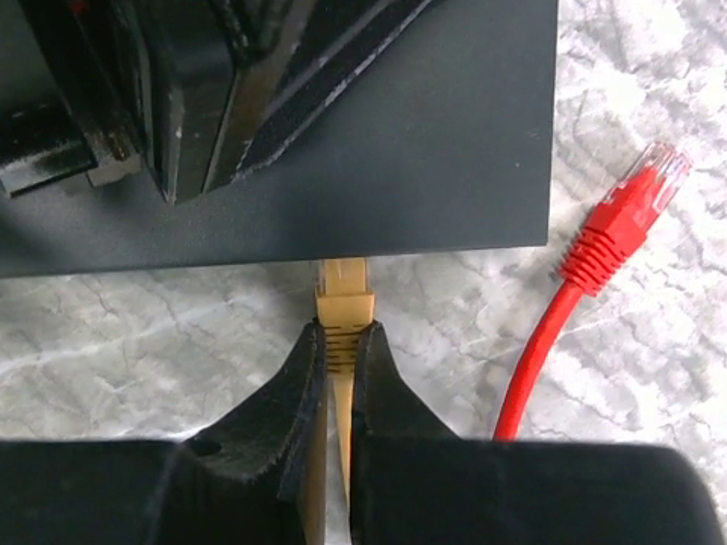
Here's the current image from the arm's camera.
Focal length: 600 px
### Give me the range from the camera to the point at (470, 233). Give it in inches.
5.1 inches

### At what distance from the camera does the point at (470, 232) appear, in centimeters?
12.9 centimeters

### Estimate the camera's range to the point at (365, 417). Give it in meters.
0.087 meters

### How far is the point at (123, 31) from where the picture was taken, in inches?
2.0 inches

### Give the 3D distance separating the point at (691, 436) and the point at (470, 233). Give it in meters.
0.111 meters

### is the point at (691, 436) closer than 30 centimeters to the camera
Yes

